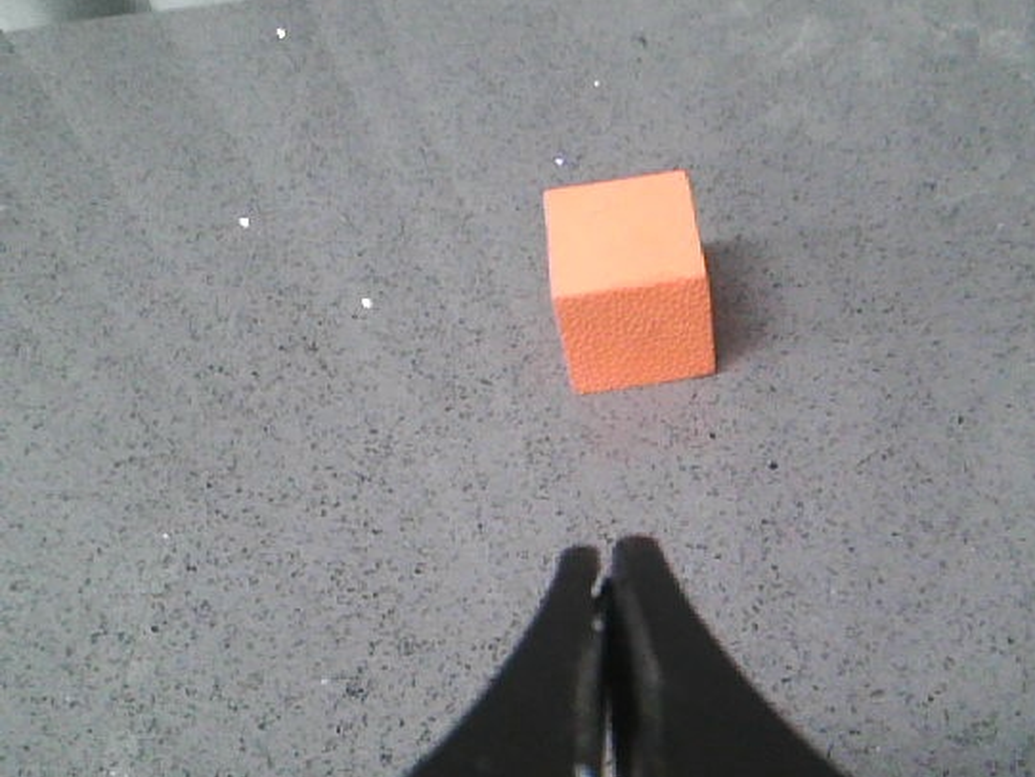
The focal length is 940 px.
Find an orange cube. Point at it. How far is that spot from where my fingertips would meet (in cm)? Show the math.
Where the fingertips would meet: at (630, 615), depth ≈ 11.7 cm
Orange cube: at (626, 263), depth ≈ 35.1 cm
Ahead = object depth − fingertip depth = 35.1 − 11.7 = 23.4 cm
Right of the fingertips ≈ 0.5 cm
Down from the fingertips ≈ -6.7 cm
Total distance = √(ahead² + right² + down²) = √(23.4² + 0.5² + (-6.7)²) = 24.3 cm
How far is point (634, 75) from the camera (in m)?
0.531
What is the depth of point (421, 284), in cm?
44.4
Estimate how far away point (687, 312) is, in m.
0.358
